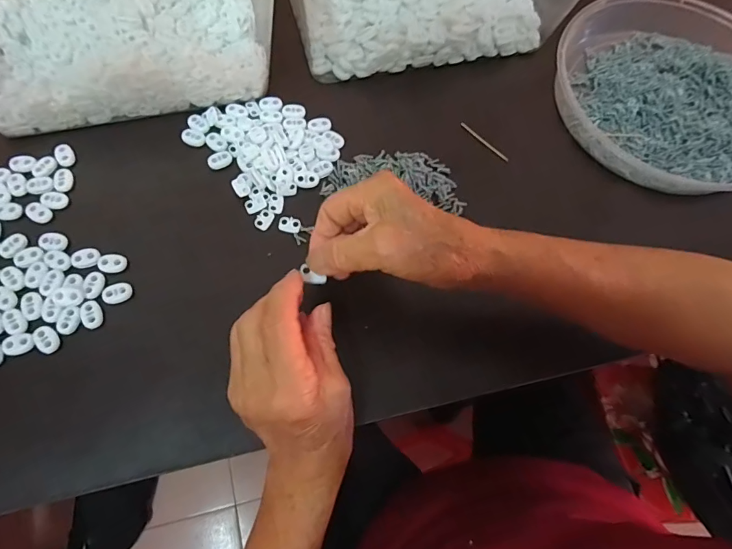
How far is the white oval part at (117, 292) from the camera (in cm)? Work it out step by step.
Edge pixels: (101, 298), (133, 288)
Actual size ≈ 2.6 cm
Size in the image = sqrt((133 - 101)^2 + (298 - 288)^2) = 34 px
Focal length ≈ 430 px
Distance = focal length * actual size / size in the image = 430 * 2.6 / 34 = 32.9 cm
